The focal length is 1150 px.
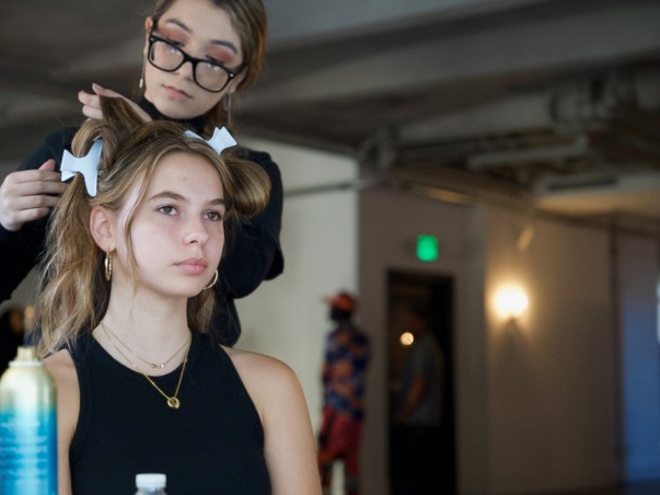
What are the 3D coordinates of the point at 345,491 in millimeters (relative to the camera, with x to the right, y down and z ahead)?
(110, 1753, 8265)

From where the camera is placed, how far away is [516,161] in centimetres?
919

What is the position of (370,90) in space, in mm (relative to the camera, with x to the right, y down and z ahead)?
(251, -973, 7112)

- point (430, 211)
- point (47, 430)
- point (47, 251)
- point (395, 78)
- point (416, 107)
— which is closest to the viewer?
point (47, 430)

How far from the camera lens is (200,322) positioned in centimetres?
171

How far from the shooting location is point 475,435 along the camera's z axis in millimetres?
10254

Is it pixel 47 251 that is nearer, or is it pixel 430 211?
pixel 47 251

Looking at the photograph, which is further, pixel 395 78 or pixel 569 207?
pixel 569 207

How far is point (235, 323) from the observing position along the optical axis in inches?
74.0

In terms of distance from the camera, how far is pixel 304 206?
9430 mm

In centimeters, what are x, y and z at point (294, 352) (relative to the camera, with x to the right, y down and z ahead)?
(-28, 84, 928)

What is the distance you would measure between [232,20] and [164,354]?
1.99 ft

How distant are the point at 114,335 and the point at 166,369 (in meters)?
0.08

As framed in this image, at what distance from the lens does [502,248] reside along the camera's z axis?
10690mm

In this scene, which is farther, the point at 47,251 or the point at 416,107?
the point at 416,107

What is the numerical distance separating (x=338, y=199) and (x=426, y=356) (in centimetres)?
148

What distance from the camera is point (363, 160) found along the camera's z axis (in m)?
9.16

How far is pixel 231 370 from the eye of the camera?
5.21ft

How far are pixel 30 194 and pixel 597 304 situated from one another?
1113 cm

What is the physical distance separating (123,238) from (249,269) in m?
0.34

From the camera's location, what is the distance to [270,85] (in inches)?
289

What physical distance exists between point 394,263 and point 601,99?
8.33 feet

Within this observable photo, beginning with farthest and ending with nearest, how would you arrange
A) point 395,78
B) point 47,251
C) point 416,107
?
1. point 416,107
2. point 395,78
3. point 47,251
